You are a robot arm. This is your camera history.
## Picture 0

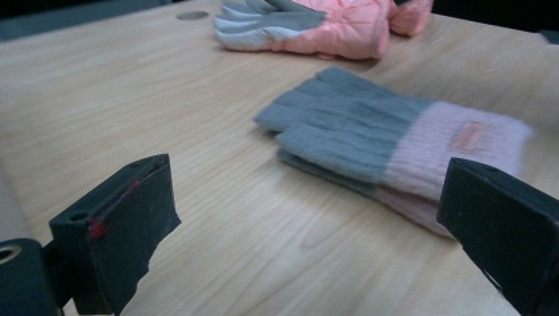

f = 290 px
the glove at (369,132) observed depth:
17.2 cm
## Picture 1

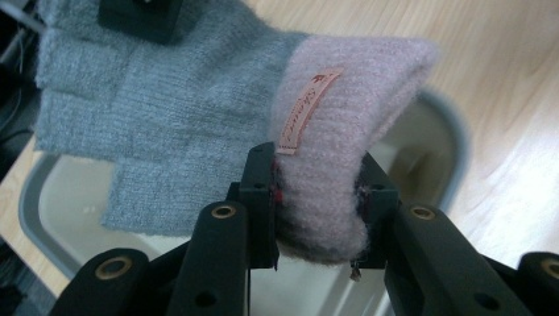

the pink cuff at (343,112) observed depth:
8.6 cm
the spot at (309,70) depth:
10.2 cm
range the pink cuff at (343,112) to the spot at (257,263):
5.0 cm
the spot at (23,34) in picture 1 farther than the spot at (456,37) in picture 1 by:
118.5 cm
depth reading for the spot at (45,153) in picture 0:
20.1 cm
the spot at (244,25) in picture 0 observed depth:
32.7 cm
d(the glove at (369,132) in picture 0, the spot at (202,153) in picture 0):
11.1 cm
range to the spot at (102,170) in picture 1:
26.2 cm
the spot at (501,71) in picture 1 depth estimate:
22.4 cm
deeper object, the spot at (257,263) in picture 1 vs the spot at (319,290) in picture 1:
The spot at (319,290) in picture 1
